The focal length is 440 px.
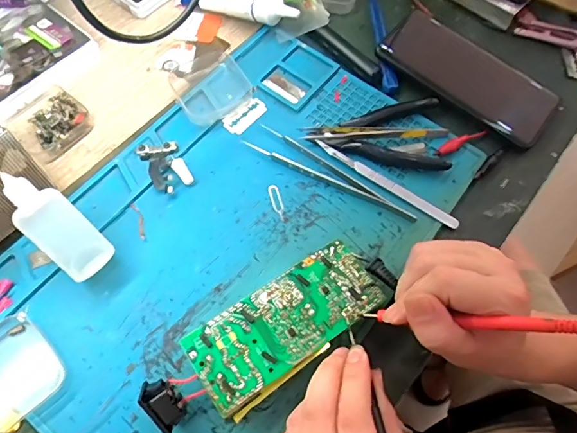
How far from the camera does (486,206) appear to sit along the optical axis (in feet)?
1.195

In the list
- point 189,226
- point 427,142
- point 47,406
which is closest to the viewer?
point 47,406

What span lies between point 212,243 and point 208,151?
8.5 cm

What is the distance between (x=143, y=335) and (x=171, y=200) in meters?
0.108

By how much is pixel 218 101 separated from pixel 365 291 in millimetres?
217

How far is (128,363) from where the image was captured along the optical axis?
306 mm

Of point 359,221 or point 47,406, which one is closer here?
point 47,406

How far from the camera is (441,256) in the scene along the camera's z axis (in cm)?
27.0

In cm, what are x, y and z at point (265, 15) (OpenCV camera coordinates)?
(-2.2, -19.2, 42.1)

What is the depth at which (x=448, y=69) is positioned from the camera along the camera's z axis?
47.9cm

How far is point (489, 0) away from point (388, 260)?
29.9 centimetres

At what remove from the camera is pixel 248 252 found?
0.343m

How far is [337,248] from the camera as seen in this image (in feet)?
1.052

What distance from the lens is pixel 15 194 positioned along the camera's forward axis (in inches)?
11.48

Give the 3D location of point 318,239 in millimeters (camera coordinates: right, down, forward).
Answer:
(24, 19, 348)

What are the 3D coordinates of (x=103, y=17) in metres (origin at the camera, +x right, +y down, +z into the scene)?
(-0.194, -0.209, 0.461)

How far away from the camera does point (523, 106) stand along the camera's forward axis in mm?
446

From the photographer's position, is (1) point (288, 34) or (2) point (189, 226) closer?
(2) point (189, 226)

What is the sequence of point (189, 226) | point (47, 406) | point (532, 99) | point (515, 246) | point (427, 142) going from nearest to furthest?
1. point (47, 406)
2. point (189, 226)
3. point (427, 142)
4. point (532, 99)
5. point (515, 246)

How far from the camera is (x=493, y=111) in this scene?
1.586ft

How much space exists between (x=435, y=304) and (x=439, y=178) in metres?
0.156

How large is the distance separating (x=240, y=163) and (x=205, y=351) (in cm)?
16.2

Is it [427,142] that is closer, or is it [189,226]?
[189,226]
